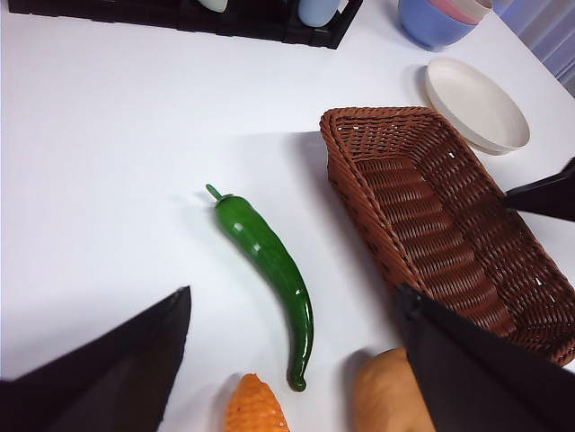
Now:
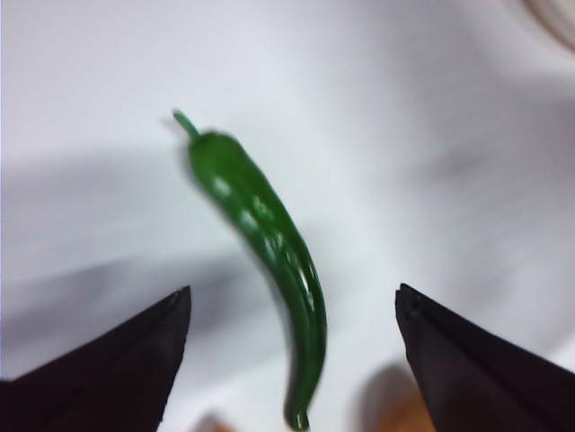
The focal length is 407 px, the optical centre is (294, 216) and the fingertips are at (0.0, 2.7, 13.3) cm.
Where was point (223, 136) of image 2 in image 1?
[238, 197]
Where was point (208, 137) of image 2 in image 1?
[229, 197]
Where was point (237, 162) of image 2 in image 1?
[248, 212]
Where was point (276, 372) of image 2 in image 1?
[278, 350]
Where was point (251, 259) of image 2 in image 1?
[259, 278]
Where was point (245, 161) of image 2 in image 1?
[252, 212]
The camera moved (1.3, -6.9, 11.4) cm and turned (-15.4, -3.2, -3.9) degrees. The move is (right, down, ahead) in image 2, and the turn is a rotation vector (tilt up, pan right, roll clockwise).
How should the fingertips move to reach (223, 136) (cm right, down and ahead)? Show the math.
Match in image 1: (238, 197)
Lens distortion: small
Without the rotation = (238, 197) rotated by (15.4, 3.2, 3.9) degrees = (264, 80)
Parallax in y = 80 - 136 = -56 px
Pixels from centre = 80 - 216 = -136 px
Depth = (focal length × move down - pixels from centre × move ahead) / parallax = (407 × (-6.9) - (-136) × 11.4) / (-56) = (-2808.3 - (-1550.4)) / (-56) = -1257.9 / (-56) = 22.5 cm
Right of the camera = (x - centre x) × depth / focal length = (223 - 294) × 22.5 / 407 = -3.9 cm
Down from the camera = (y - centre y) × depth / focal length = (136 - 216) × 22.5 / 407 = -4.4 cm
Offset = (right, down, depth) - fingertips = (-3.9, -4.4, 22.5) - (0.0, 2.7, 13.3) = (-3.9, -7.1, 9.2) cm
Between the fingers? no
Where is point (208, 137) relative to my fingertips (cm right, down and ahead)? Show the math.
Match in image 1: (229, 197)
Lens distortion: small
Without the rotation = (229, 197) rotated by (15.4, 3.2, 3.9) degrees = (255, 80)
Parallax in y = 80 - 137 = -57 px
Pixels from centre = 80 - 216 = -136 px
Depth = (focal length × move down - pixels from centre × move ahead) / parallax = (407 × (-6.9) - (-136) × 11.4) / (-57) = (-2808.3 - (-1550.4)) / (-57) = -1257.9 / (-57) = 22.1 cm
Right of the camera = (x - centre x) × depth / focal length = (208 - 294) × 22.1 / 407 = -4.7 cm
Down from the camera = (y - centre y) × depth / focal length = (137 - 216) × 22.1 / 407 = -4.3 cm
Offset = (right, down, depth) - fingertips = (-4.7, -4.3, 22.1) - (0.0, 2.7, 13.3) = (-4.7, -7.0, 8.8) cm
Between the fingers? no
